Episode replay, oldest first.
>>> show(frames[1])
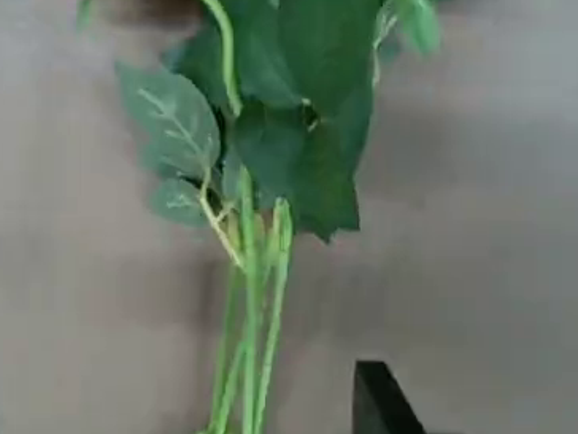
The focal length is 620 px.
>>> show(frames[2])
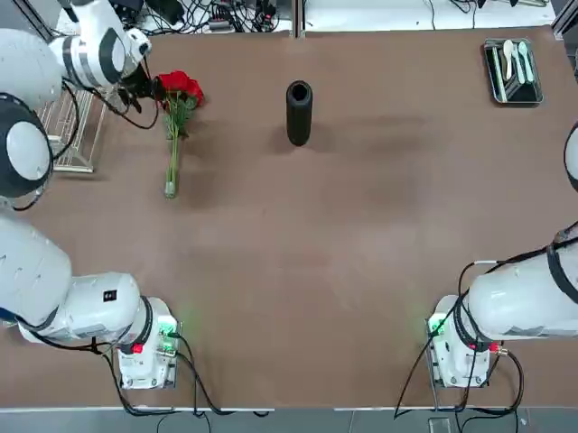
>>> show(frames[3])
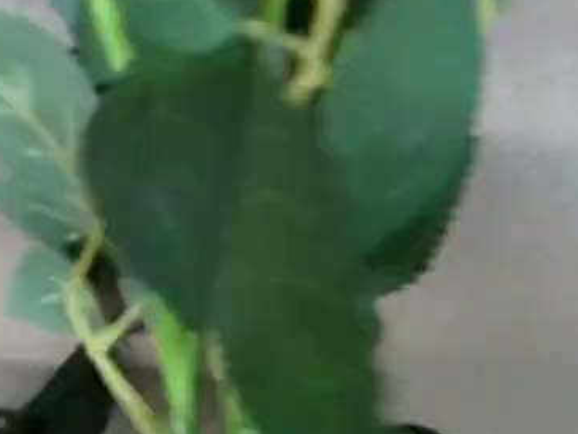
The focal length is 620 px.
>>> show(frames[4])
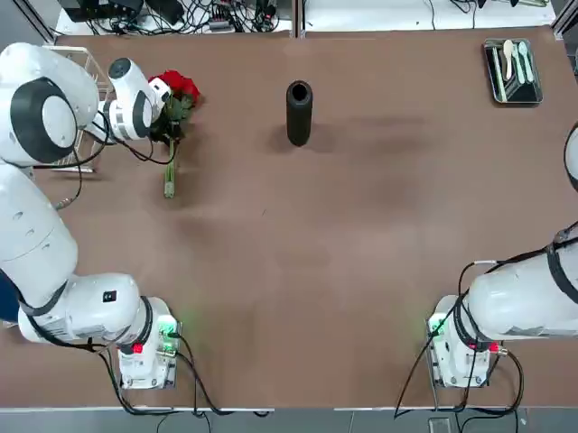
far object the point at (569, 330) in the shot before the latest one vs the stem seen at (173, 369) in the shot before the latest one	The point at (569, 330) in the shot before the latest one
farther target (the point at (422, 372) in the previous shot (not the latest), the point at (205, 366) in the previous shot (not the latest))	The point at (422, 372) in the previous shot (not the latest)
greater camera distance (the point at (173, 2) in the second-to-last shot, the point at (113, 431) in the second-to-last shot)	The point at (113, 431) in the second-to-last shot
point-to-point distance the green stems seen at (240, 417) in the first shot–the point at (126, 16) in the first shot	20.2 centimeters
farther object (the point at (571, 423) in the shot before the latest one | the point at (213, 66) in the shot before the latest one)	The point at (571, 423) in the shot before the latest one
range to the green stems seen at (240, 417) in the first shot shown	31.4 centimeters
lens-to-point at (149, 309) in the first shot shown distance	30.5 centimeters
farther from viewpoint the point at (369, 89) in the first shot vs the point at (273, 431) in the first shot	The point at (273, 431) in the first shot
